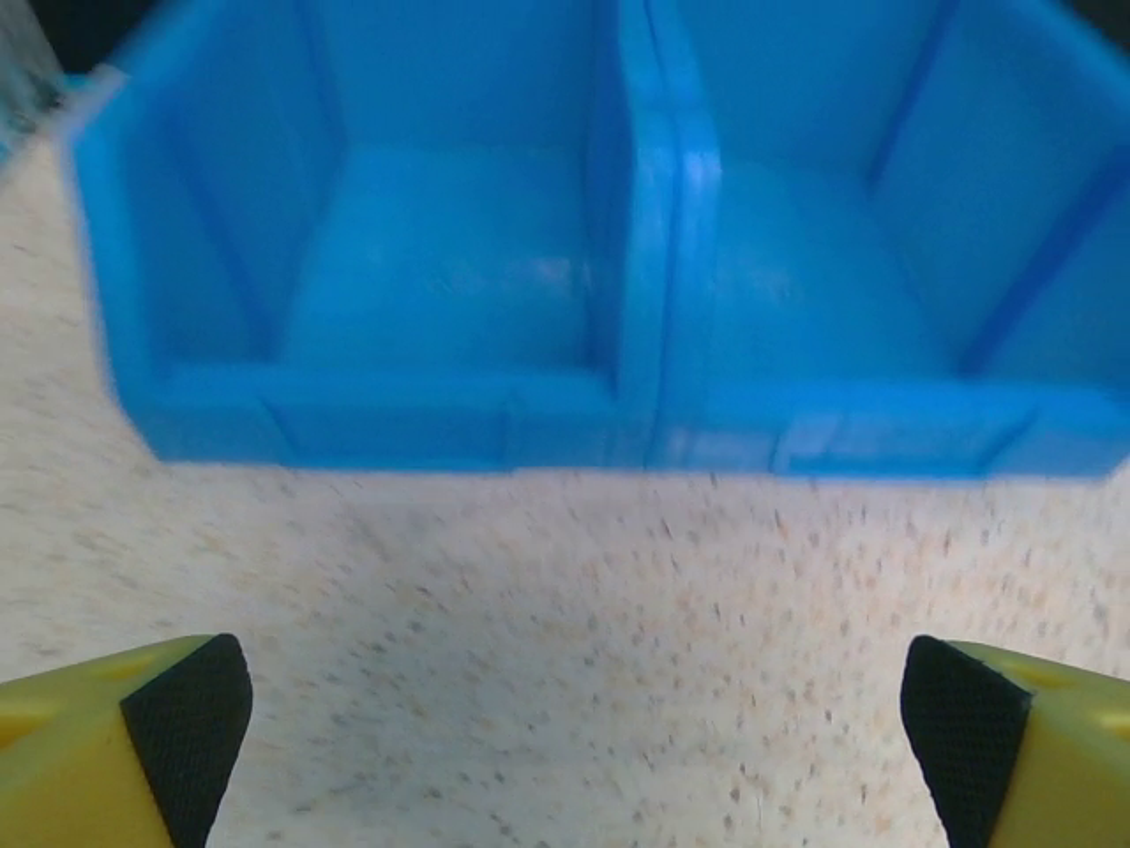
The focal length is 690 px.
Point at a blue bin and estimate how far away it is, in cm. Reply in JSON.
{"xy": [378, 221], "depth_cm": 32.9}
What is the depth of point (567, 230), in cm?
32.9
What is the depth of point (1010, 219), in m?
0.25
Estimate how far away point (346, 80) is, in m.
0.34
